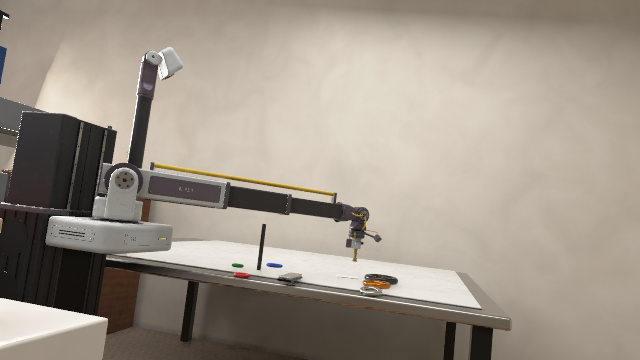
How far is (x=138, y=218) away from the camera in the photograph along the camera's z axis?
4.589 ft

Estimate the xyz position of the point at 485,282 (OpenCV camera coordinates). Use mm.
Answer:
(1086, 673, 2878)

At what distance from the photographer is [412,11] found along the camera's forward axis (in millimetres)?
3215

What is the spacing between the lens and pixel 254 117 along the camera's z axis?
3.415 m

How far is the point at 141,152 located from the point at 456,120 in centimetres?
217.9

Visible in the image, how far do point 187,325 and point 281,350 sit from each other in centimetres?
69.4

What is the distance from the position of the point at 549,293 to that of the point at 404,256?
3.039 feet

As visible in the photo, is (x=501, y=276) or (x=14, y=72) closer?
(x=501, y=276)

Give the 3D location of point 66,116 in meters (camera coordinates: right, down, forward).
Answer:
(-0.787, -0.197, 1.362)

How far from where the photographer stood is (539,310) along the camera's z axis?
9.129ft

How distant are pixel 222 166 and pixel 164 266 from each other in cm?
189.6

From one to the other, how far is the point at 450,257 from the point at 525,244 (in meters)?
0.479

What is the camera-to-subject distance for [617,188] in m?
2.760

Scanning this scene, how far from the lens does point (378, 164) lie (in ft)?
10.300

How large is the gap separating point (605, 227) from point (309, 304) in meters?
1.996

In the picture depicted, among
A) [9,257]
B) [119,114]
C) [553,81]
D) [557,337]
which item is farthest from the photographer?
[119,114]

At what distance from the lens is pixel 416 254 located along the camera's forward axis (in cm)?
300.3

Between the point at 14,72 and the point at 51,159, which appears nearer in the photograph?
the point at 51,159

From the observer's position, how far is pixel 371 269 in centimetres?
224.9

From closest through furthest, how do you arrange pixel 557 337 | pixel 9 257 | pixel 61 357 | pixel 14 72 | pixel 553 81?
pixel 61 357, pixel 9 257, pixel 557 337, pixel 553 81, pixel 14 72

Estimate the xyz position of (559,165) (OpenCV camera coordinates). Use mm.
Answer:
(1560, -94, 2856)

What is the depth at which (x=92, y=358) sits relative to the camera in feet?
2.733

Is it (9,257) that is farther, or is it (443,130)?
(443,130)
